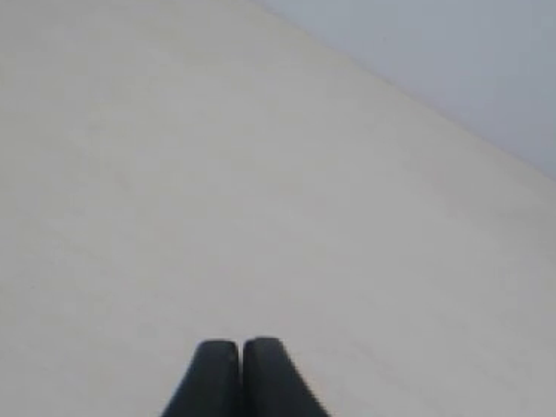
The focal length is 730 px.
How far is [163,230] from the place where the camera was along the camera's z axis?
0.380m

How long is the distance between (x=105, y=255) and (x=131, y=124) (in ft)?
0.352

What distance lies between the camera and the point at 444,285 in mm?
489

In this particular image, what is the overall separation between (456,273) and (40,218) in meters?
0.289

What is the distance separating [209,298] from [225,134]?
0.141 m

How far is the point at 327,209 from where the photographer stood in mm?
476

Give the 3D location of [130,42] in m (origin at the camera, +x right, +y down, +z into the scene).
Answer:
(-0.099, -0.111, 0.484)

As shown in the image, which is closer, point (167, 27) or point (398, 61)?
point (167, 27)

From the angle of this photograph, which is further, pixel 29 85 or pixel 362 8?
pixel 362 8

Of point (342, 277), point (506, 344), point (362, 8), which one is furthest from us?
point (362, 8)

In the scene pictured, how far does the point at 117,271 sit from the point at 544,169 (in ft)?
1.594

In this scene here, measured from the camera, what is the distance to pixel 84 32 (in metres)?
0.463

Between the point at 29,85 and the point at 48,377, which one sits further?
the point at 29,85

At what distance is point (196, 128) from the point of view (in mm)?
457

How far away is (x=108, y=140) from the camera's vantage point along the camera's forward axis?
404mm

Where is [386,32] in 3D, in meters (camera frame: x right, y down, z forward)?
(0.092, -0.151, 0.633)

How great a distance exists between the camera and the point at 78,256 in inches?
13.24

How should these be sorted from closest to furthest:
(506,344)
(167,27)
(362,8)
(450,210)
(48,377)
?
(48,377), (506,344), (167,27), (450,210), (362,8)

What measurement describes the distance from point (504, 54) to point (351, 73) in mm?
128

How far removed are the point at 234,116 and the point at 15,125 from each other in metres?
0.160

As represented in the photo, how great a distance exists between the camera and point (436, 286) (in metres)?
0.482

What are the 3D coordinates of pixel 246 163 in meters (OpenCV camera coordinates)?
(-0.020, -0.029, 0.462)

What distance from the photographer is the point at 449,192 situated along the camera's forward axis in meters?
0.583
